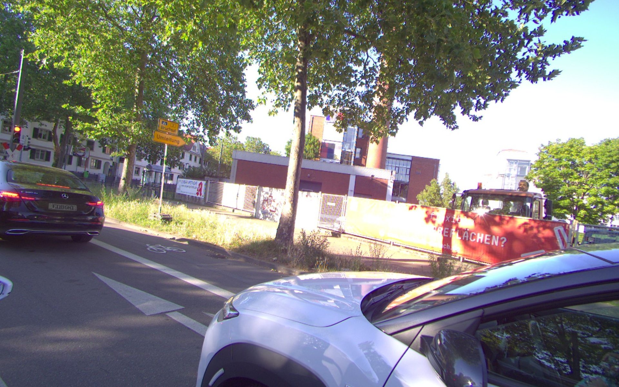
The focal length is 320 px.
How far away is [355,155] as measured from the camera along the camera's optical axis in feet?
207

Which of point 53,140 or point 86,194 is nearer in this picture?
point 86,194

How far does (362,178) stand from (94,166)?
51.5 meters

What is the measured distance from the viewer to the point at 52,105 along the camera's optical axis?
27.0 m

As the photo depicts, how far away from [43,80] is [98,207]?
1187 inches

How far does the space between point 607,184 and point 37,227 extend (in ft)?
101

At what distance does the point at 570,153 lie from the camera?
24.4 m

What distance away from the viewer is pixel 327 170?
29.5m

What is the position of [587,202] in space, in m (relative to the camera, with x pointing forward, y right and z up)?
(22.77, 19.79, 0.00)

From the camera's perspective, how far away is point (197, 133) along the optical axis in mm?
19754

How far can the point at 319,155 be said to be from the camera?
63.2 meters

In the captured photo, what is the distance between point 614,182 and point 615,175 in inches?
52.5

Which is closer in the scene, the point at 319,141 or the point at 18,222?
the point at 18,222

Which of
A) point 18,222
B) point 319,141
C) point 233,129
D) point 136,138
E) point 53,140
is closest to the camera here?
point 18,222

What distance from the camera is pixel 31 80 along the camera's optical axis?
25.9 meters

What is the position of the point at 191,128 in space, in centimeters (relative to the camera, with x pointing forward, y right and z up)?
(2117, -792, 472)

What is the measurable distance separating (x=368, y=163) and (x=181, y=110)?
1603 inches

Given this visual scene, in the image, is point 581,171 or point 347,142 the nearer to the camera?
point 581,171

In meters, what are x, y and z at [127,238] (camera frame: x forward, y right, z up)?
(8.00, -4.62, -0.88)

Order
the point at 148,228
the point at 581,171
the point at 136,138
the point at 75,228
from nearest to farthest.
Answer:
the point at 75,228 → the point at 148,228 → the point at 136,138 → the point at 581,171

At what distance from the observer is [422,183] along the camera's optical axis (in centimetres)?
6226

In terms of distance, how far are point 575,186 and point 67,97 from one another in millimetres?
42919

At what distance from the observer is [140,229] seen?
9840mm
